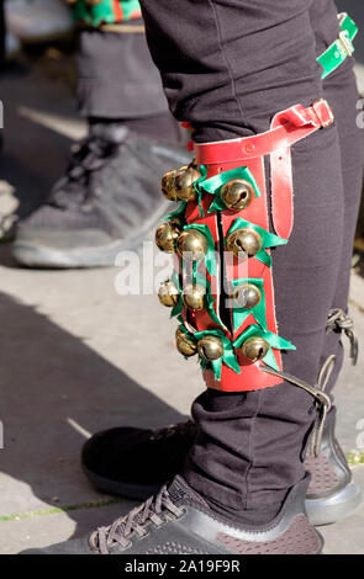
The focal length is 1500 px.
Give an estimate of the overall length of the grey sneaker at (196,529). (Unit: feet) -> Somewhere around 0.9 ft.
I'd like the distance from the camera to the grey sneaker at (196,529). (Unit: feet) -> Close to 4.4 ft.
